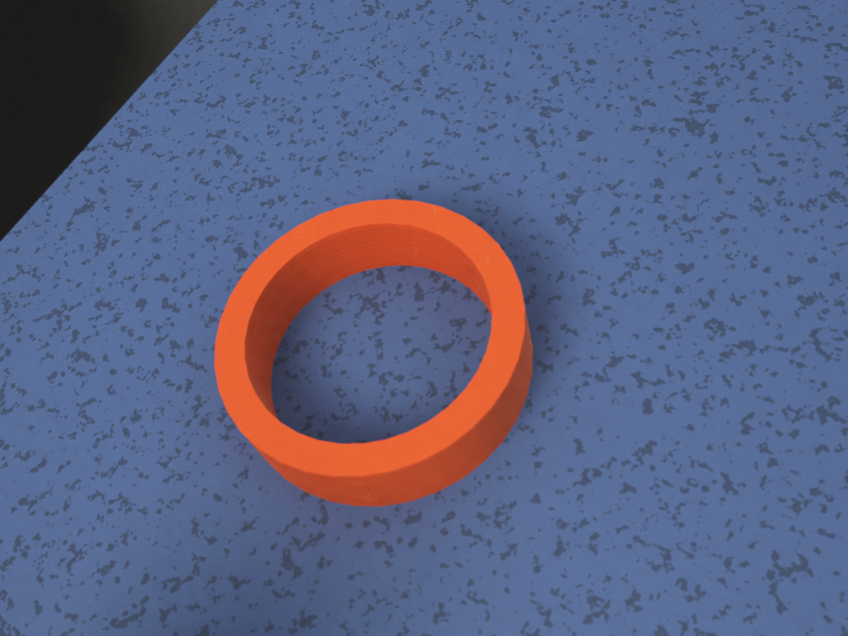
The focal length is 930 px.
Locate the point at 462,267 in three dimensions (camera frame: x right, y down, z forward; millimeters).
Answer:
(12, -16, 296)

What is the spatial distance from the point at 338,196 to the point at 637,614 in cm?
17.7

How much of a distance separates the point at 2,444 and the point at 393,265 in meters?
0.144

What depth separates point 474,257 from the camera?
28.1 centimetres

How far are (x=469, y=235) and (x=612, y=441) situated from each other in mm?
76

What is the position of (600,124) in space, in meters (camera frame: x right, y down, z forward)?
(0.063, -0.069, 0.330)

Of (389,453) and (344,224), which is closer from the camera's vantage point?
(389,453)

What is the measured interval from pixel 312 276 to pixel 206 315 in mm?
42

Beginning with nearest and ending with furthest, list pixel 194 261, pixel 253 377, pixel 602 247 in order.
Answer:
1. pixel 253 377
2. pixel 602 247
3. pixel 194 261

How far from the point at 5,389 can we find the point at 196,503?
0.090 m

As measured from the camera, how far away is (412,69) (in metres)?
0.363

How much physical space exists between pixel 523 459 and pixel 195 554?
3.99 inches

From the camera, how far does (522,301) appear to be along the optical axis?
0.270m

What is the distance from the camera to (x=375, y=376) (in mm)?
295

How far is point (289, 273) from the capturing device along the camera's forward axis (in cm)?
29.9

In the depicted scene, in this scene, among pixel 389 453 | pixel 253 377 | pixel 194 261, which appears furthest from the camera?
pixel 194 261

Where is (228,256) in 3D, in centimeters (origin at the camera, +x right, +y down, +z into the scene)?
(-7.0, -2.2, 33.2)

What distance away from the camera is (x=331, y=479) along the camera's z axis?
25.6 cm

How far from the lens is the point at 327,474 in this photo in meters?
0.254

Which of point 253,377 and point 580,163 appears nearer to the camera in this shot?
point 253,377

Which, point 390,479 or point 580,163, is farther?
point 580,163

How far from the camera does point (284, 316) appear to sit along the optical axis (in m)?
0.307

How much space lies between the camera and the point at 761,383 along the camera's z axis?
268 millimetres
